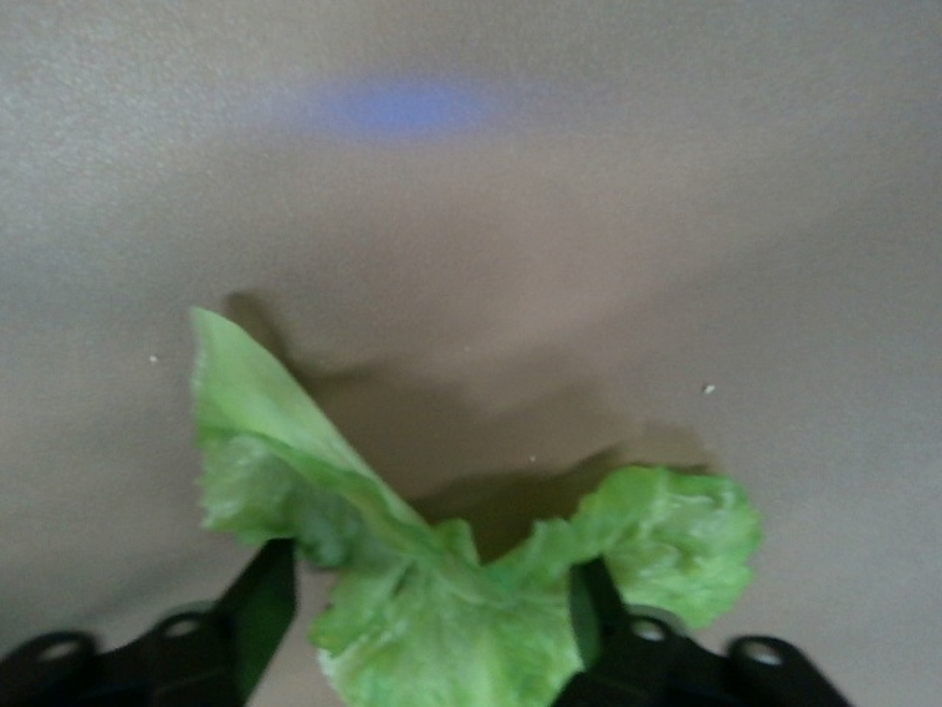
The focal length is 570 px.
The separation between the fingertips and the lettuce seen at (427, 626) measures 24 millimetres.
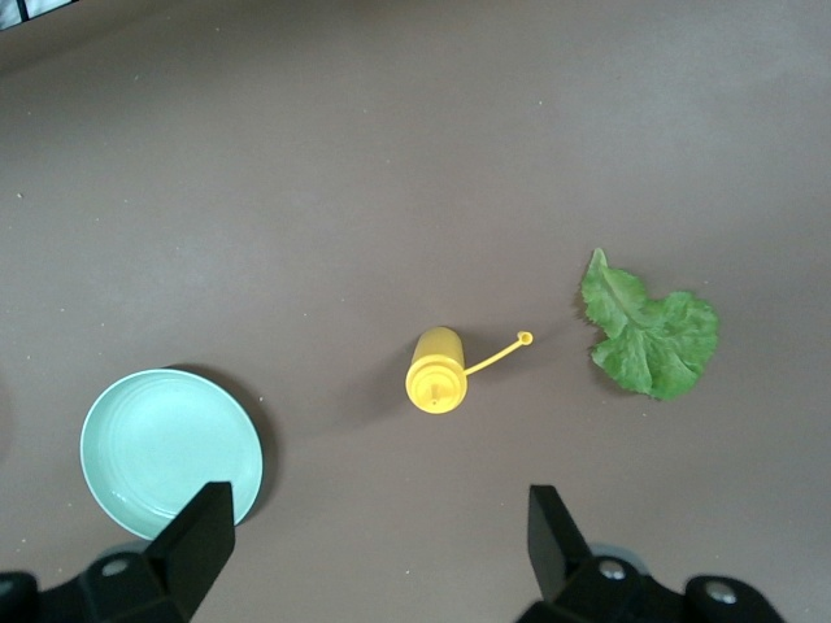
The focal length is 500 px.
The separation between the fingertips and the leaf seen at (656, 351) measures 427 millimetres.
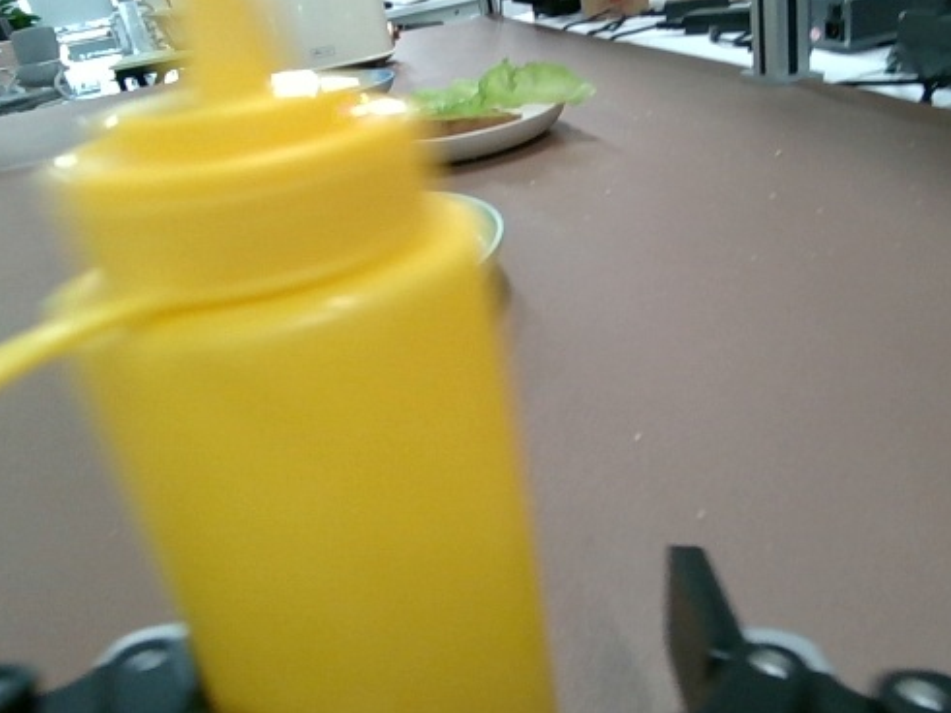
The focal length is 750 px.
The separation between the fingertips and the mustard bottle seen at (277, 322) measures 121 millimetres.
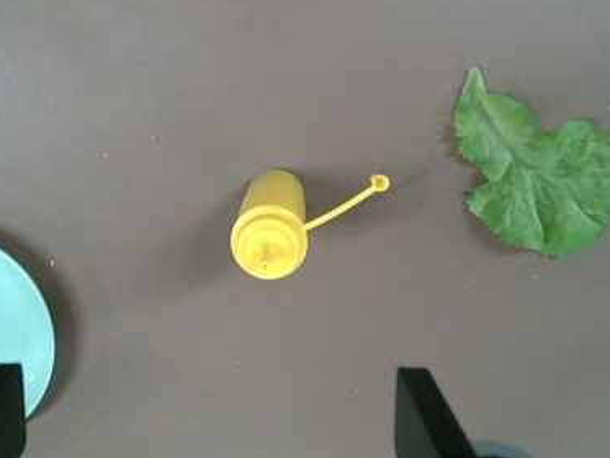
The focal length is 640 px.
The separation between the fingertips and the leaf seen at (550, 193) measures 423 millimetres.
